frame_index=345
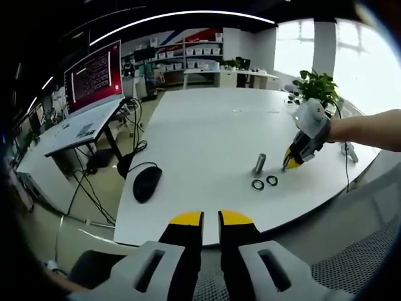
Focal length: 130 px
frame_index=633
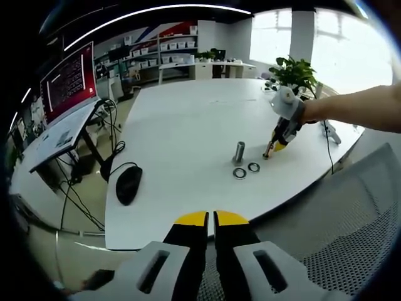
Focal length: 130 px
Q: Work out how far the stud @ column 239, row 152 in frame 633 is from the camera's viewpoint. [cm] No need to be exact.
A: 33
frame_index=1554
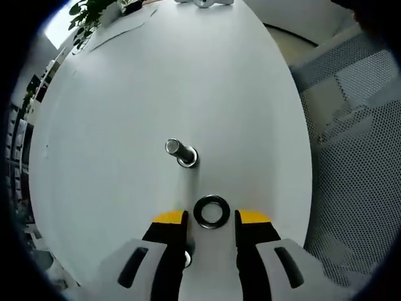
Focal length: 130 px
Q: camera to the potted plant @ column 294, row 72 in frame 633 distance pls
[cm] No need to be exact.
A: 71
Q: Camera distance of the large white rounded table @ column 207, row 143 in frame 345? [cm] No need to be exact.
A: 46
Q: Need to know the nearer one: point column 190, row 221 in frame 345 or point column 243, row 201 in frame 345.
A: point column 190, row 221 in frame 345
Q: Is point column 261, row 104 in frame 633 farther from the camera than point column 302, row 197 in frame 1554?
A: Yes.
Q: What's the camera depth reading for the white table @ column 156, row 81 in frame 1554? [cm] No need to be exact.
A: 15
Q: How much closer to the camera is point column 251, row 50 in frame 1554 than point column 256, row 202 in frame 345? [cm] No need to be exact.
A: 12
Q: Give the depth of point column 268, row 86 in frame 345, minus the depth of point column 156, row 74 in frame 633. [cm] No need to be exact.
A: -123
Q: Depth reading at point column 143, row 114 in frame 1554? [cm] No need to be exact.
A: 15
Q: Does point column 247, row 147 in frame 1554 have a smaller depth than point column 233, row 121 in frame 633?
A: Yes.
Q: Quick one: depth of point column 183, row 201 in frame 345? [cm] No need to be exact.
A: 29
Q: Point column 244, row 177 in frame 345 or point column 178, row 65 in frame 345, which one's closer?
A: point column 244, row 177 in frame 345
